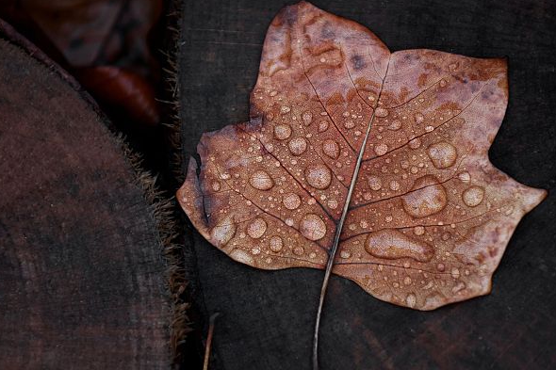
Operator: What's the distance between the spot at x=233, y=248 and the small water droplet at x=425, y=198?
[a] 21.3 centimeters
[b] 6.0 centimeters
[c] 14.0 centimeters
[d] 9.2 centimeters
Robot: [b]
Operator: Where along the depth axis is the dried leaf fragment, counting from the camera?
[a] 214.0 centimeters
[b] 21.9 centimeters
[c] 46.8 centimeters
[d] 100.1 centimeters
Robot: [b]
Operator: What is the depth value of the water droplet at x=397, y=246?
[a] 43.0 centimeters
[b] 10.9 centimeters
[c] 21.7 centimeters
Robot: [c]
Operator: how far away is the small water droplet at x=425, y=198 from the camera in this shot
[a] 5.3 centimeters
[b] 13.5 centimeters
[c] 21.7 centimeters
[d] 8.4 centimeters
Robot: [c]
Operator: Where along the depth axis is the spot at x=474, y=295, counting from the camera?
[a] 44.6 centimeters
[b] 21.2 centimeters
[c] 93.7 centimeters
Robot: [b]
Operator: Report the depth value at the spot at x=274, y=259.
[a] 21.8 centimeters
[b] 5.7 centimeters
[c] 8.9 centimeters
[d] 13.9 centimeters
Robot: [a]
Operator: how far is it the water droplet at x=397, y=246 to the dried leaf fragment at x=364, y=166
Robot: 2.6 centimeters
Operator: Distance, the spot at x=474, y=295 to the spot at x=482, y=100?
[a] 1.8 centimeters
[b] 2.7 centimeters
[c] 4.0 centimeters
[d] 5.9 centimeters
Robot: [d]
